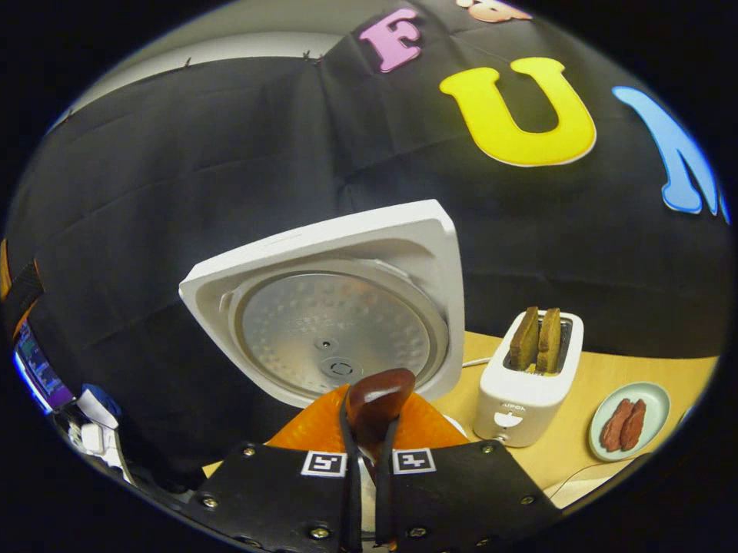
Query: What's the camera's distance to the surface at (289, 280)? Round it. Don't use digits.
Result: Sixteen centimetres.
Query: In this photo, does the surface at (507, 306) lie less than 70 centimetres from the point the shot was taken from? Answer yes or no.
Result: Yes.
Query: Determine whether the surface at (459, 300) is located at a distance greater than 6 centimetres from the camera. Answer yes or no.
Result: Yes.
